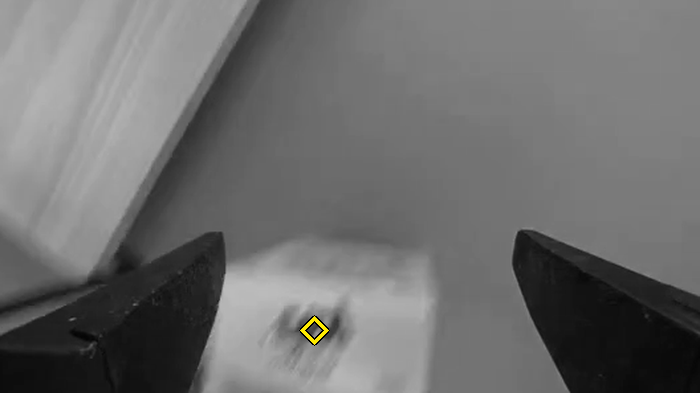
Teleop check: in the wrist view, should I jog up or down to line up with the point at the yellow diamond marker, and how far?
3.0 cm down

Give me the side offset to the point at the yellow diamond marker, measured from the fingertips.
1.8 cm left

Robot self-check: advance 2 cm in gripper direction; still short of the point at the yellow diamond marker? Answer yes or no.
no

